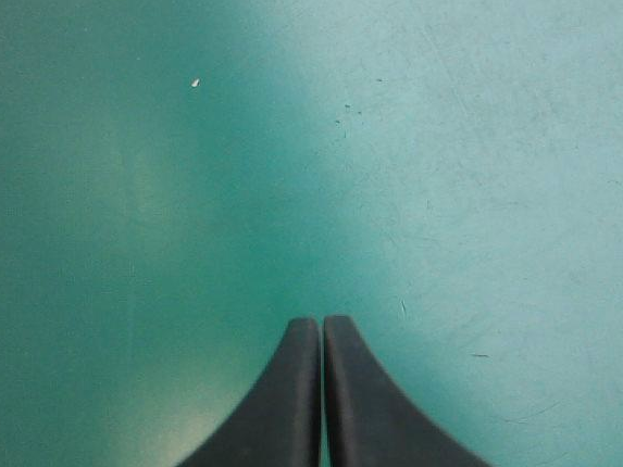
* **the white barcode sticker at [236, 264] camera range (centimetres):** No white barcode sticker visible.
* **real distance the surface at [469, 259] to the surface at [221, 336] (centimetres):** 16.7
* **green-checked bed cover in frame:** Nope.
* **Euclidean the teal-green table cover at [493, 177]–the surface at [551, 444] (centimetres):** 15.9
